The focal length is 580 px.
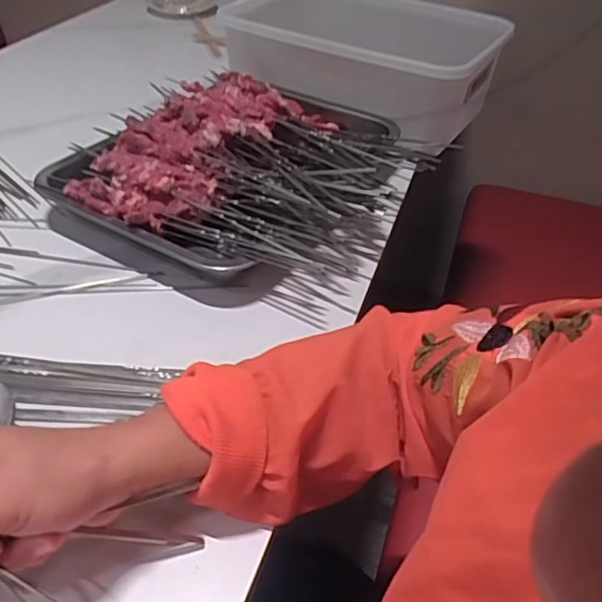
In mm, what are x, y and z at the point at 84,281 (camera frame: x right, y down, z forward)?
(-195, -18, 519)

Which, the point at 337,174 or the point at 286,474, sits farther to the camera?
the point at 337,174

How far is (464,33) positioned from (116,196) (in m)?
0.747

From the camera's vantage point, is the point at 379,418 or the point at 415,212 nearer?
the point at 379,418

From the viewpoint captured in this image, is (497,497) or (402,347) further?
(402,347)

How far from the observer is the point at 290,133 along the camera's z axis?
61.4cm

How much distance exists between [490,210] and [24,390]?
1078mm

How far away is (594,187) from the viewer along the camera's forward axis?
1.457m

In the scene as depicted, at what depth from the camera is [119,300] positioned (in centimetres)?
50.6

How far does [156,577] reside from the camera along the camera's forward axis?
0.326 metres

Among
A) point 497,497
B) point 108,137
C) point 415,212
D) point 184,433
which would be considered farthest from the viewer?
point 415,212

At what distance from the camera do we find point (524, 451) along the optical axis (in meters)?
0.230

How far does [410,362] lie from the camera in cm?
36.1

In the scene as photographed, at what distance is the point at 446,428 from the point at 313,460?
0.081 meters

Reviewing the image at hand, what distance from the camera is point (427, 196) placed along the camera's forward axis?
114.1cm

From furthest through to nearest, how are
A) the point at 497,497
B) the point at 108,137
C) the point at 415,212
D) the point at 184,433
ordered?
the point at 415,212
the point at 108,137
the point at 184,433
the point at 497,497

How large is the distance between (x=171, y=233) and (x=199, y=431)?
24.4cm

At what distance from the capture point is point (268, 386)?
13.40 inches

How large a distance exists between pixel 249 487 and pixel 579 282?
1233mm

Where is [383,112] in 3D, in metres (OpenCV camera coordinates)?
(0.103, -0.235, 0.719)

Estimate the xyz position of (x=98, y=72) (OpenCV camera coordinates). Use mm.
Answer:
(-447, -503, 1269)

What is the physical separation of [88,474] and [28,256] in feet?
1.074

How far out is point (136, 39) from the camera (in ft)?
3.941
